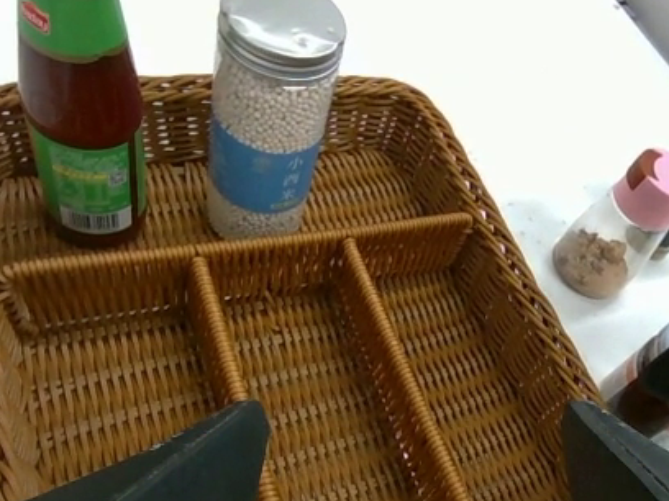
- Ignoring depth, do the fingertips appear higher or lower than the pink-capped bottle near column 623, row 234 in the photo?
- Lower.
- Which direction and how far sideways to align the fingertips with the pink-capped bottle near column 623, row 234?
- 13.7 centimeters to the right.
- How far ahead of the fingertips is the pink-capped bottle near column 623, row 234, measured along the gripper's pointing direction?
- 25.5 centimeters.
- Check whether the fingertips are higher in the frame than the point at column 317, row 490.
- Yes.
